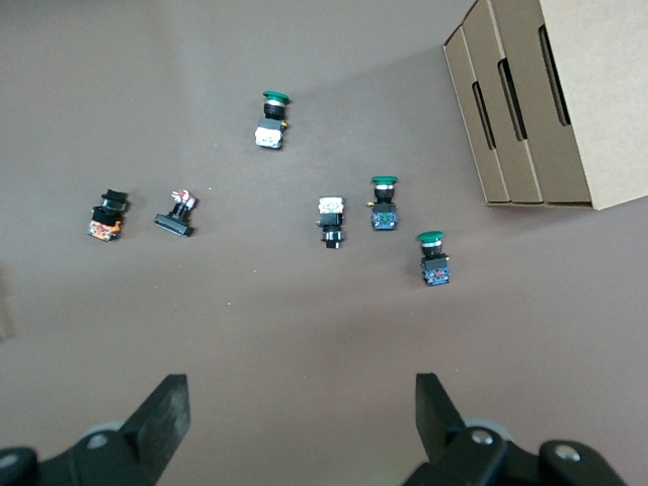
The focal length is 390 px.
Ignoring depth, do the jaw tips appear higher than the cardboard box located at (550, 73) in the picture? no
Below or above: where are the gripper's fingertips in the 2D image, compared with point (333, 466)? above
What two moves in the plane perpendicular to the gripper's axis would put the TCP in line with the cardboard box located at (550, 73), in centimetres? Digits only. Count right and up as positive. [21.5, 19.1]
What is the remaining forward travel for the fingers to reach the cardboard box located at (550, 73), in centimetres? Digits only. 20.8
